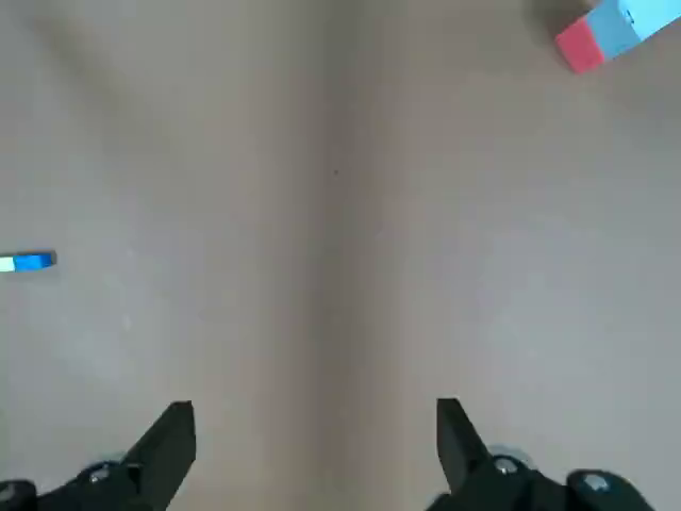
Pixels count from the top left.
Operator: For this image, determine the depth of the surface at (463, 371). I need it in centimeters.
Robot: Roughly 61.7cm.
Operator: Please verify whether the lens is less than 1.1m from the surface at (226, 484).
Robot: Yes
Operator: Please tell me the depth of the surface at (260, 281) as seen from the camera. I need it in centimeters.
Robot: Around 60.9cm.
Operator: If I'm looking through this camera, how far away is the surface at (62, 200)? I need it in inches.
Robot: Approximately 23.3in.
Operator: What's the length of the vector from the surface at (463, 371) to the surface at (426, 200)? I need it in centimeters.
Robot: 26.1cm
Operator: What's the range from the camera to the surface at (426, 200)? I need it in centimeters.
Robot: Depth: 58.3cm.
